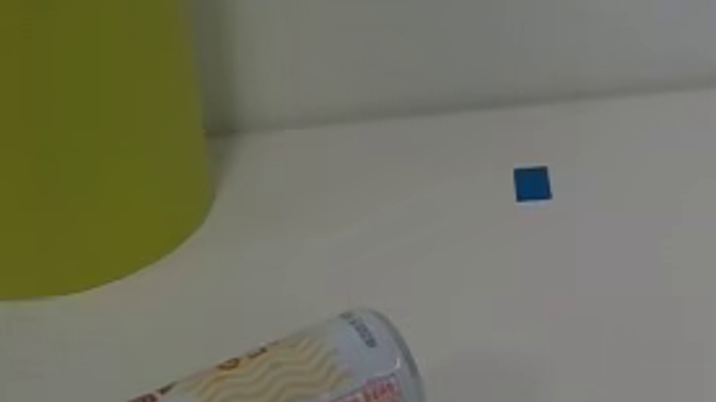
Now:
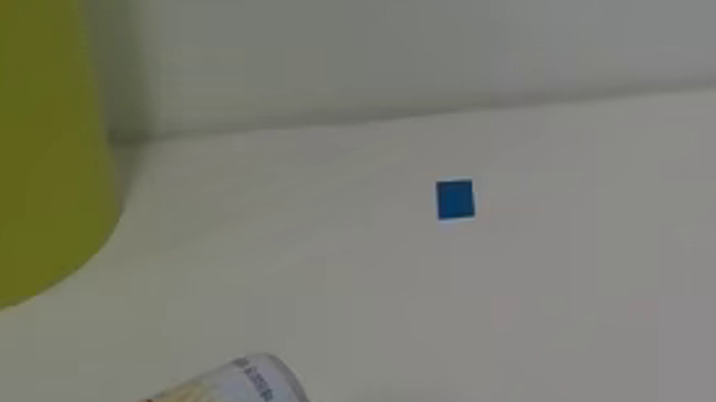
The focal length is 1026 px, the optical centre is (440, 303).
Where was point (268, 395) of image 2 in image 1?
[372, 343]
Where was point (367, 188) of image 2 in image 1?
[446, 174]
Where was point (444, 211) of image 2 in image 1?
[522, 194]
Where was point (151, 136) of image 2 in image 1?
[243, 128]
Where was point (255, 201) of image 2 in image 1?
[340, 187]
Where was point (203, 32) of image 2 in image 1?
[290, 31]
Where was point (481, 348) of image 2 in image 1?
[561, 315]
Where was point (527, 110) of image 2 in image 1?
[597, 103]
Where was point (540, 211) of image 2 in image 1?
[613, 194]
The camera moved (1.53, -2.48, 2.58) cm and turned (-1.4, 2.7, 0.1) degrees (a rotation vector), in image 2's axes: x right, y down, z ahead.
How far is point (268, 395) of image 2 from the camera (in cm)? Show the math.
Same point in image 1: (372, 343)
Lens distortion: small
Corrected for the turn = (372, 343) rotated by (1.4, -2.7, -0.1) degrees = (323, 318)
Parallax in y = 318 − 395 = -77 px
Pixels from centre = 318 − 303 = 15 px
Depth = (focal length × move down − pixels from centre × move ahead) ÷ parallax = (1026 × (-2.48) − 15 × 2.58) ÷ (-77) = (-2544.48 − 38.7) ÷ (-77) = -2583.18 ÷ (-77) = 33.5 cm
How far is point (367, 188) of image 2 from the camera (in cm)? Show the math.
Same point in image 1: (446, 174)
Lens distortion: small
Corrected for the turn = (446, 174) rotated by (1.4, -2.7, -0.1) degrees = (397, 148)
Parallax in y = 148 − 188 = -40 px
Pixels from centre = 148 − 303 = -155 px
Depth = (focal length × move down − pixels from centre × move ahead) ÷ parallax = (1026 × (-2.48) − (-155) × 2.58) ÷ (-40) = (-2544.48 − (-399.9)) ÷ (-40) = -2144.58 ÷ (-40) = 53.6 cm
